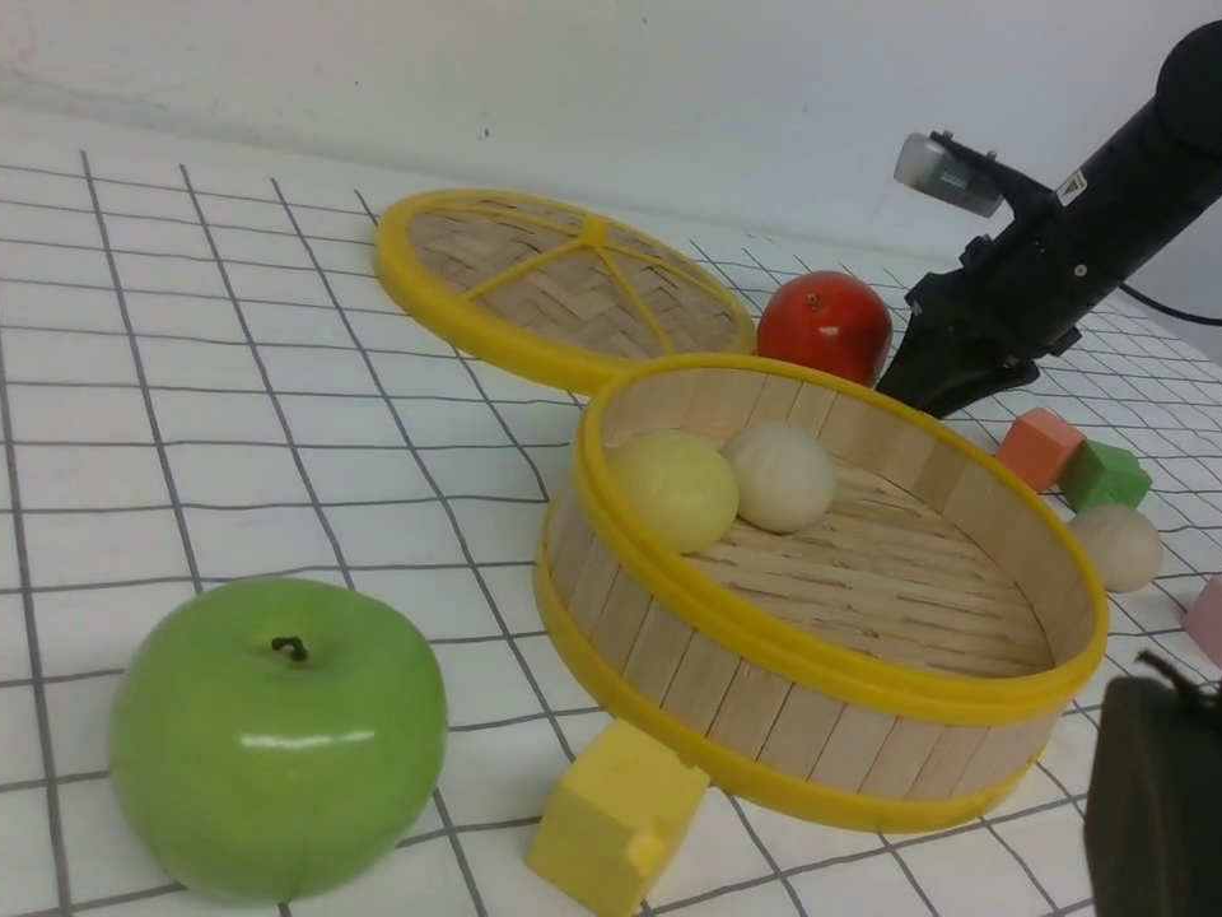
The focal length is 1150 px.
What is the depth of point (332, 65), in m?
0.673
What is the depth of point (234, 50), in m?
0.642
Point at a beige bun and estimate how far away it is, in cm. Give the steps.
Position in the image: (1118, 547)
Edge pixels: (1097, 504), (1146, 585)
Apparent size = √((1146 − 1097)² + (585 − 504)²) = 95 px
Actual size ≈ 4.8 cm
Distance = focal length × actual size / apparent size = 1150 × 4.8 / 95 = 58.1 cm
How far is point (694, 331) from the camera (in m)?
0.636
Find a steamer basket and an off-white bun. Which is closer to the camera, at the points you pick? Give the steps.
Steamer basket: pixel (819, 738), depth ≈ 36.9 cm
Off-white bun: pixel (783, 475), depth ≈ 47.3 cm
Depths: 36.9 < 47.3
Closer: steamer basket
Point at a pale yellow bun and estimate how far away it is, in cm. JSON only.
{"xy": [674, 489], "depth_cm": 42.4}
